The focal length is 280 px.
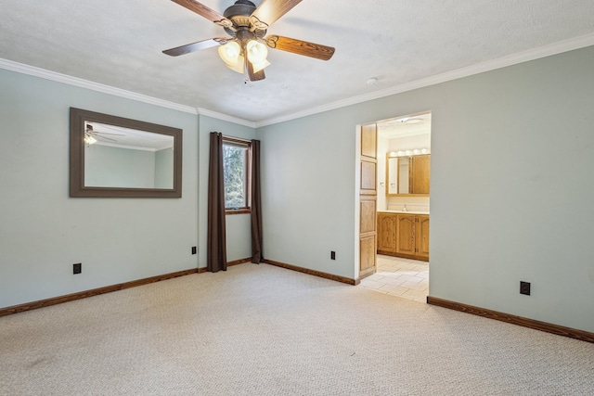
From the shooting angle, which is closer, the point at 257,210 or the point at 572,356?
the point at 572,356

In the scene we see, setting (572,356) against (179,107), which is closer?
(572,356)

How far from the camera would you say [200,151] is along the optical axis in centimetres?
420

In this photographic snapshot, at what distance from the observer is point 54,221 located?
298 centimetres

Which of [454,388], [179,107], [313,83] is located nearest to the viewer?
[454,388]

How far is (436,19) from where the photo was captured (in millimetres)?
2012

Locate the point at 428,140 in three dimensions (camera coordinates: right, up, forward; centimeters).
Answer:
(263, 115, 556)

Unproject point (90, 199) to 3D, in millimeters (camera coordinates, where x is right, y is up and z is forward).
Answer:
(-2399, -22, 3229)

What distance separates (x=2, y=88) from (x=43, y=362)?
2.56 meters

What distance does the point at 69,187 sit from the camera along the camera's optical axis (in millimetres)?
3068

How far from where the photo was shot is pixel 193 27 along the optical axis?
6.94ft

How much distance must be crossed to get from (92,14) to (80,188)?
6.39 ft

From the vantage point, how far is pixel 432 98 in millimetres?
3045

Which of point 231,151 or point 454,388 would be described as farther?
point 231,151

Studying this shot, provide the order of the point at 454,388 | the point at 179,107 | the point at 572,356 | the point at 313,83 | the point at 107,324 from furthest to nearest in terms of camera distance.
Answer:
the point at 179,107 > the point at 313,83 > the point at 107,324 > the point at 572,356 > the point at 454,388

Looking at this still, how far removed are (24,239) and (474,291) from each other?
180 inches

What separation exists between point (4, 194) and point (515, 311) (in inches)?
196

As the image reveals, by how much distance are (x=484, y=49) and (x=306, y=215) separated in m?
2.84

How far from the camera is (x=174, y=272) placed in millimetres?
3980

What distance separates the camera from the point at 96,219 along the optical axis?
3273 millimetres

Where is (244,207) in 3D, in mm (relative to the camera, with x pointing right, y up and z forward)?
(-924, -163, 4895)

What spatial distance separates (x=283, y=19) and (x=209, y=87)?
1593mm

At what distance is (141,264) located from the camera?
3646 mm
